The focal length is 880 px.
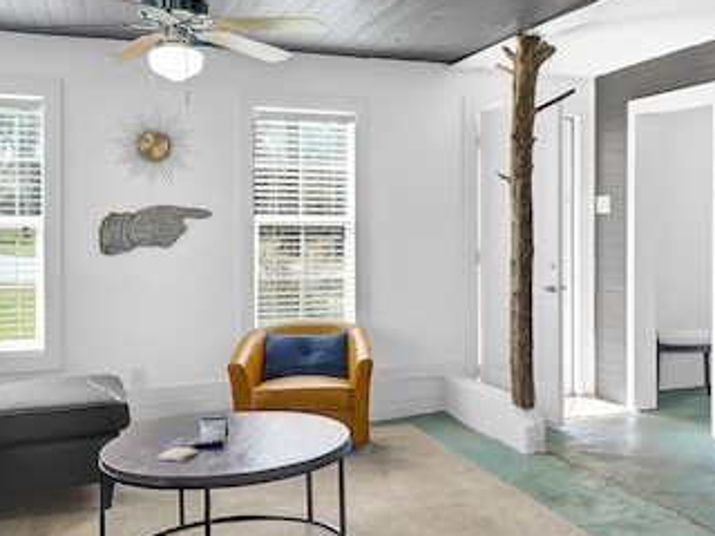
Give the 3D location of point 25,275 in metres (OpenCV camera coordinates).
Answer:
(-1.98, 0.04, 5.66)

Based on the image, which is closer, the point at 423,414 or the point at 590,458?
the point at 590,458

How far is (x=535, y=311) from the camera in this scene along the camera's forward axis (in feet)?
18.2

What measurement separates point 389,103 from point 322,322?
1.62 m

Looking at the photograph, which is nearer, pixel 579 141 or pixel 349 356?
pixel 349 356

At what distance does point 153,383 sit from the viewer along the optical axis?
586 centimetres

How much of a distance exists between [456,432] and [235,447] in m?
2.51

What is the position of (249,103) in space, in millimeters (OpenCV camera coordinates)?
(-697, -1082, 5890)

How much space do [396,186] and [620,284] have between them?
5.75 ft

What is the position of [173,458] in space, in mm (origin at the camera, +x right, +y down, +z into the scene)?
(-637, 671, 3257)

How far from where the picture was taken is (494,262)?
605 cm

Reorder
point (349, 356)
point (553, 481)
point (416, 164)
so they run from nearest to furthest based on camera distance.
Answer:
1. point (553, 481)
2. point (349, 356)
3. point (416, 164)

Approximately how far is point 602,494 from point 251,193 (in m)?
3.02

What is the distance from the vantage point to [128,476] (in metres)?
3.13

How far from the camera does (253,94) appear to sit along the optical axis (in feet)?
19.3

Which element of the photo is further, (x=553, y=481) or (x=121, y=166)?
(x=121, y=166)

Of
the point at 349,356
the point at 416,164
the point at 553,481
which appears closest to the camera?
the point at 553,481

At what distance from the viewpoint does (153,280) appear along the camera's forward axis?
5822 millimetres

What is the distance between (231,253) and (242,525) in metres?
2.32

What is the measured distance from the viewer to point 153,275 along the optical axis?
19.1ft

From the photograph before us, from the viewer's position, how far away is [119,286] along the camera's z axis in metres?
5.76

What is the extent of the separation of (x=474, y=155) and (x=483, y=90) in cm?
49

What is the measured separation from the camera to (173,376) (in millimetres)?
5890
